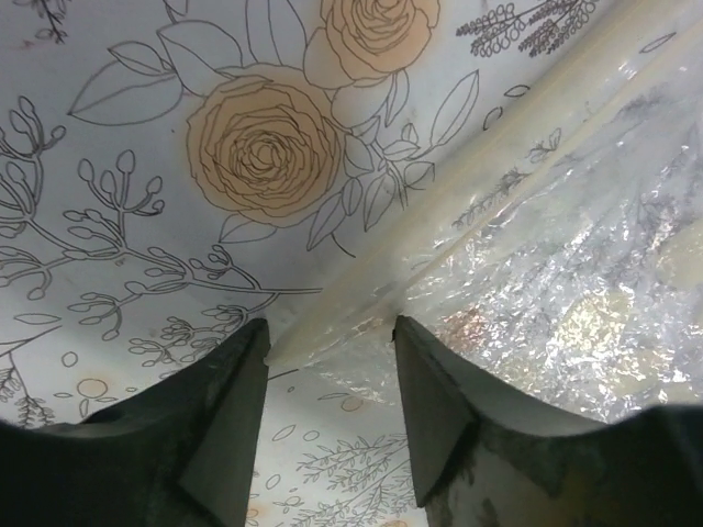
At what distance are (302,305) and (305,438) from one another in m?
0.066

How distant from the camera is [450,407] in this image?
0.083 meters

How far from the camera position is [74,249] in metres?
0.121

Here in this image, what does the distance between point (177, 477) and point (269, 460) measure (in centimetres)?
13.0

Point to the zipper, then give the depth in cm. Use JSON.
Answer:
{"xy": [479, 176], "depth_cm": 13.5}

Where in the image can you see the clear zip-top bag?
(611, 220)

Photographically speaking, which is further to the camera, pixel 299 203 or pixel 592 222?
pixel 592 222

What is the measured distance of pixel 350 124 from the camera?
11.9 centimetres

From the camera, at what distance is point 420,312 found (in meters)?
0.159

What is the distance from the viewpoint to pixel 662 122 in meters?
0.138

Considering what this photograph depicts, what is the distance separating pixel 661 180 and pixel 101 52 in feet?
0.520

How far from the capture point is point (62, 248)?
120 millimetres

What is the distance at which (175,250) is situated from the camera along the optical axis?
0.127 m

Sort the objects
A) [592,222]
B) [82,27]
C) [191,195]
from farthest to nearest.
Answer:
[592,222] → [191,195] → [82,27]

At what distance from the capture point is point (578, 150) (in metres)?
0.137

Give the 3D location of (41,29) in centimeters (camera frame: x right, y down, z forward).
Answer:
(-6.3, -4.8, 9.4)

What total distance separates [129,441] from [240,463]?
6.2 cm

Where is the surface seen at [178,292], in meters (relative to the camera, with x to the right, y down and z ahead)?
(-0.050, 0.008, 0.135)
